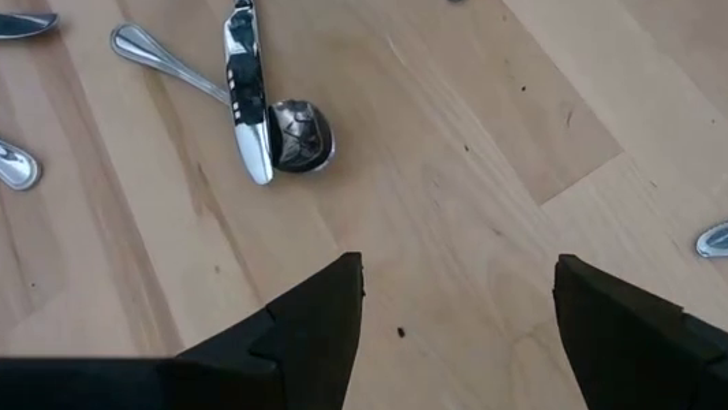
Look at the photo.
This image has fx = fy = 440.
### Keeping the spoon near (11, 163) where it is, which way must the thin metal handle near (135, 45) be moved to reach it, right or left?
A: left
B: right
A: left

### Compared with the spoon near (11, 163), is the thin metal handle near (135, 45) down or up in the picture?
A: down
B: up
B: up

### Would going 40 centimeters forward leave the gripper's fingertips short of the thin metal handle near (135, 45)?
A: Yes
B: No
B: No

